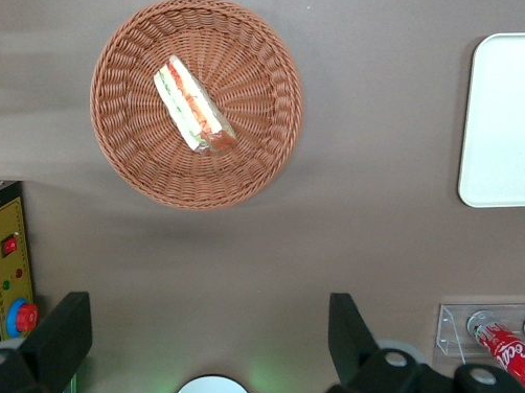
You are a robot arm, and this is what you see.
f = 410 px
Is the round reddish-brown wicker basket more than 570 mm in width?
(A) Yes (B) No
(B)
camera to the round reddish-brown wicker basket distance pls
(A) 304 mm (B) 1111 mm (C) 581 mm
(C)
how far between the sandwich near x=193, y=107 and the round reddish-brown wicker basket near x=251, y=61
(A) 68 mm (B) 127 mm (C) 235 mm
(B)
